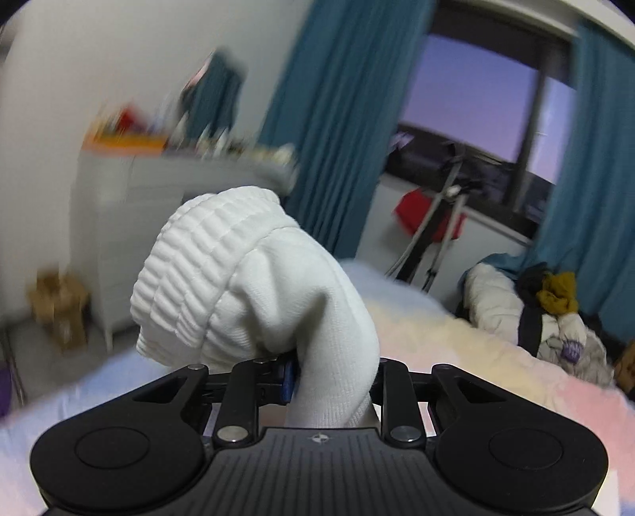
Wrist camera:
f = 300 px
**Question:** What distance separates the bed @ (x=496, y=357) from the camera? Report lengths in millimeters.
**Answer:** 509mm

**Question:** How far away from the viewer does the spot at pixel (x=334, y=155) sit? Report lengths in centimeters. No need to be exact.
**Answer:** 184cm

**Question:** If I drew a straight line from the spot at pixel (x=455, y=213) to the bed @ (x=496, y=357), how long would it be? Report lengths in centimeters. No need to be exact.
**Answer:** 100cm

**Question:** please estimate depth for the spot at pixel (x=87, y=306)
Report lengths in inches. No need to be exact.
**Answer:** 41in

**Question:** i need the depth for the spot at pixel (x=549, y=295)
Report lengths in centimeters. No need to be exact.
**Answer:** 103cm

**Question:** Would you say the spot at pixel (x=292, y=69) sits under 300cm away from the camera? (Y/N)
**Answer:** Y

